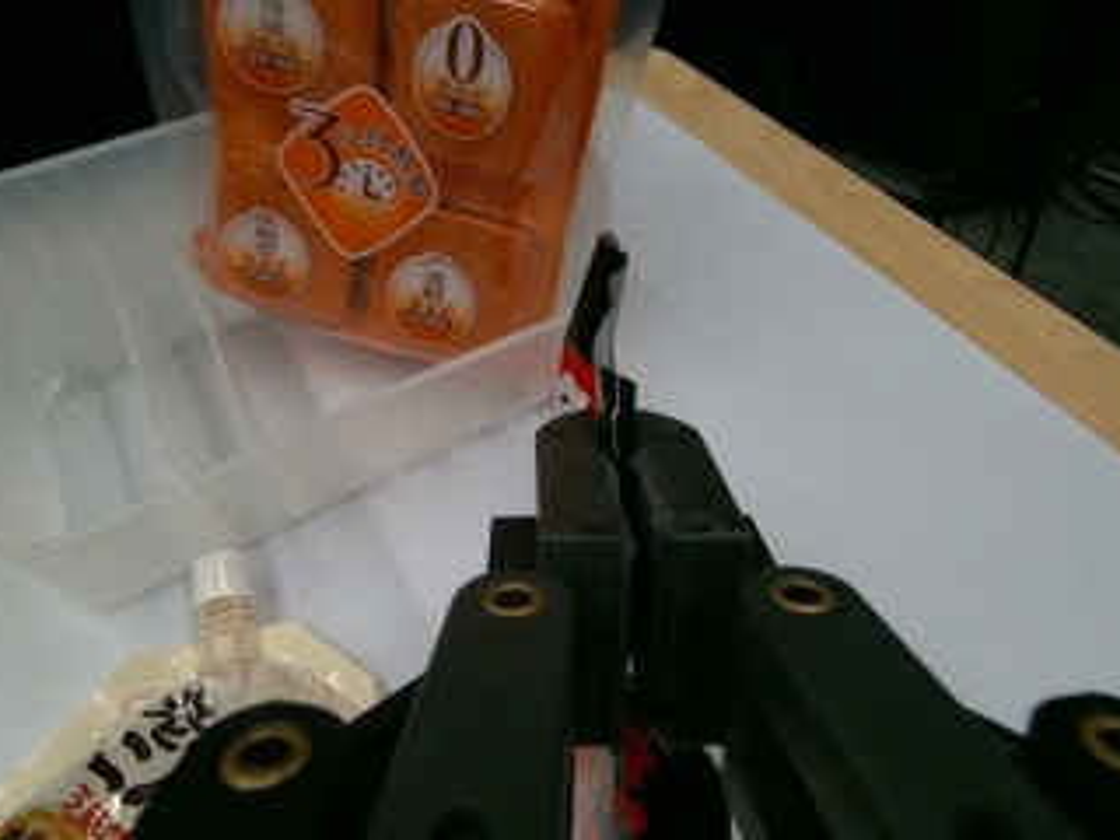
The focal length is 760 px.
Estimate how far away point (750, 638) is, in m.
0.068
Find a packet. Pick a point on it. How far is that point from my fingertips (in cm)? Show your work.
Where the fingertips would meet: pixel (608, 464), depth ≈ 11.2 cm
Packet: pixel (421, 113), depth ≈ 26.0 cm
Ahead = object depth - fingertip depth = 26.0 - 11.2 = 14.8 cm
Right of the fingertips ≈ -5.2 cm
Down from the fingertips ≈ -11.1 cm
Total distance = sqrt(ahead^2 + right^2 + down^2) = sqrt(14.8^2 + (-5.2)^2 + (-11.1)^2) = 19.2 cm
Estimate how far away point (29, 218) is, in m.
0.286
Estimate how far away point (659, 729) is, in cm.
8.2
